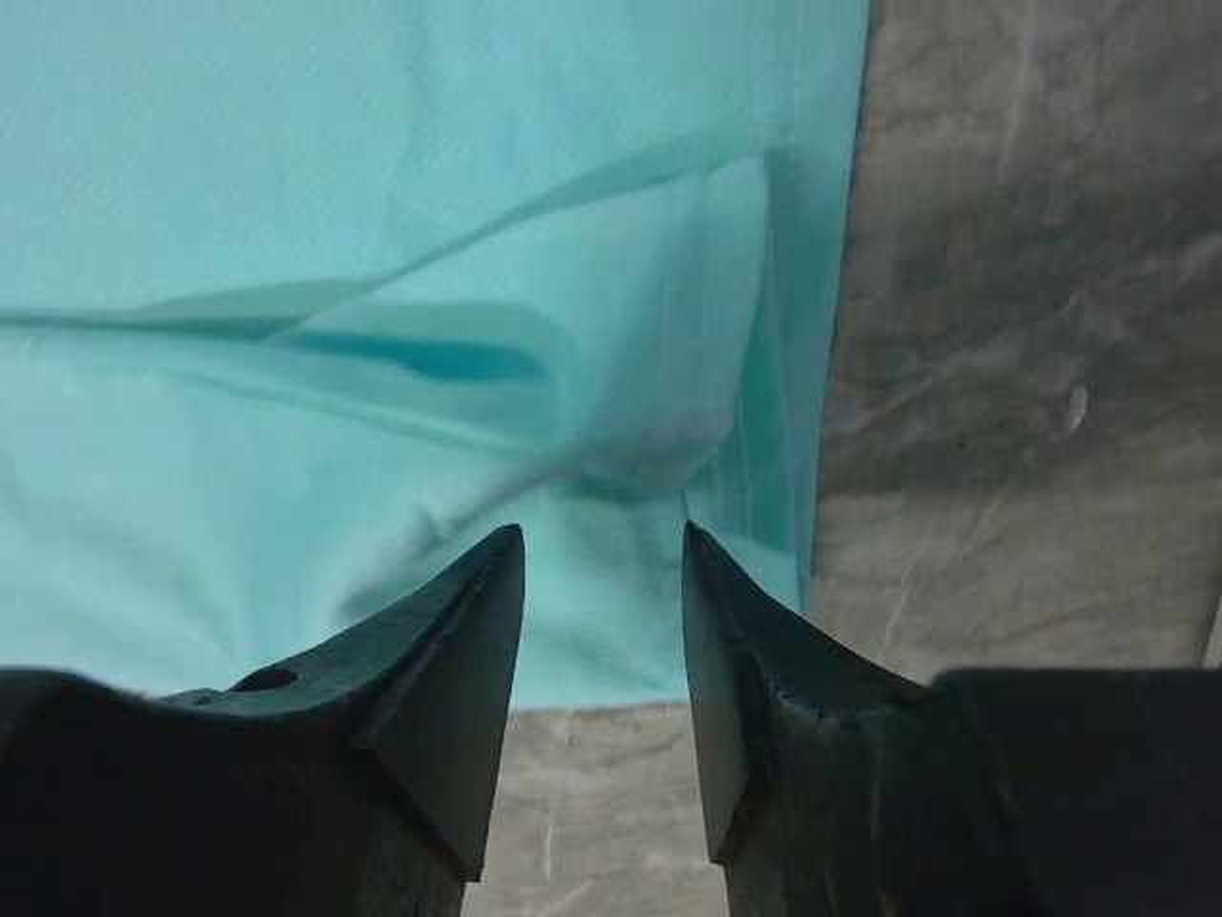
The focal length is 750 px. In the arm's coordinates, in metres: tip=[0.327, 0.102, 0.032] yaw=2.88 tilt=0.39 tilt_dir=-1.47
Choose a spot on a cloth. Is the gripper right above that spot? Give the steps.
Cloth: at (375, 281)
Spot straight below the gripper: (615, 495)
Error right in the image ≈ -0.048 m
Error up in the image ≈ 0.047 m
Image right, in the arm's axes = (cos(yaw), sin(yaw)) = (cos(2.88), sin(2.88)) = (-0.966, 0.259)
Image up, in the arm's axes = (-sin(yaw), cos(yaw)) = (-0.259, -0.966)
Move = error right × image right + error up × image up = -0.048 × (-0.966, 0.259) + 0.047 × (-0.259, -0.966) = (0.034, -0.058) m
Goal = tip + move = (0.327, 0.102) + (0.034, -0.058) = (0.361, 0.044) m
Length of the move = √(0.034² + (-0.058)²) = 0.067 m
Lined up (within 0.02 m)? 0.067 ≥ 0.02, so no
